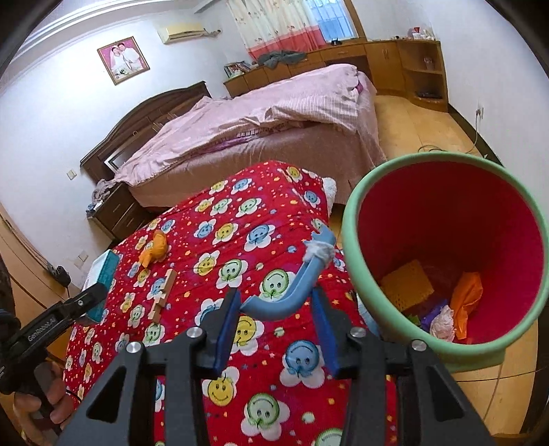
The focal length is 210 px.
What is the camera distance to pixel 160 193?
4.676 feet

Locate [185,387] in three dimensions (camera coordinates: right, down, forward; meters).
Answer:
(-0.027, 0.048, 0.045)

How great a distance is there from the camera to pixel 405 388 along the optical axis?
0.047 meters

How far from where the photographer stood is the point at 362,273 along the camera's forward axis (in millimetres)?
152

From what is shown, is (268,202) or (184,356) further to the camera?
(268,202)

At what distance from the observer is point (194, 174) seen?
43.75 inches

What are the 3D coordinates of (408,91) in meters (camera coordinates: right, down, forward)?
(1.601, -1.632, 1.829)

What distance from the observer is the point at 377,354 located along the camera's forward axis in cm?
5.9

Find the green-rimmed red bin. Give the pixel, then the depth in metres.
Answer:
(356, 248), 0.167 metres

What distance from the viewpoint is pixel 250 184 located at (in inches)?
13.83

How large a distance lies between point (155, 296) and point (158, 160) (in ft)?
4.570

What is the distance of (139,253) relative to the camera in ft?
1.138

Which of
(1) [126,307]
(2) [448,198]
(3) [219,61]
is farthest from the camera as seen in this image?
(3) [219,61]

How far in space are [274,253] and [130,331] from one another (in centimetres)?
22.6

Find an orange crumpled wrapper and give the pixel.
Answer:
(155,249)

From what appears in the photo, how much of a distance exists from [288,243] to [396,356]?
16.2 cm

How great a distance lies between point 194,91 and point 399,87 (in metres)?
2.761

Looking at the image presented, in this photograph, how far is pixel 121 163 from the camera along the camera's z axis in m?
1.720

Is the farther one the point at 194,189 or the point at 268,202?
the point at 194,189
